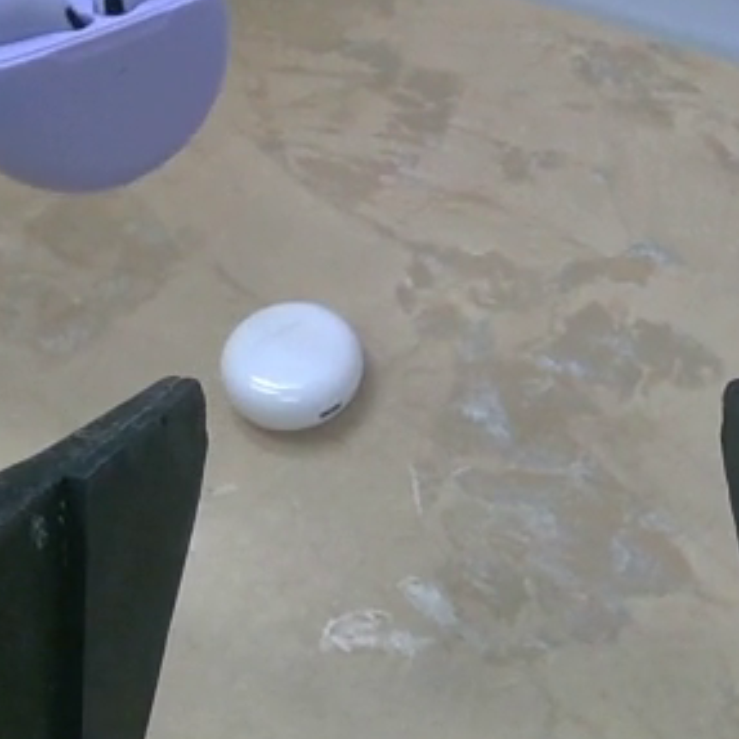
Prompt: Does the white round puck measure wider than 8 centimetres across? (Y/N)
Response: N

Prompt: If you measured from the camera, would the lilac charging case or the white round puck be closer?
Response: the lilac charging case

Prompt: How much distance lies between the white round puck near (294, 364) and the lilac charging case near (70, 47), point to point? Say it as you would aloud.
Response: twenty centimetres

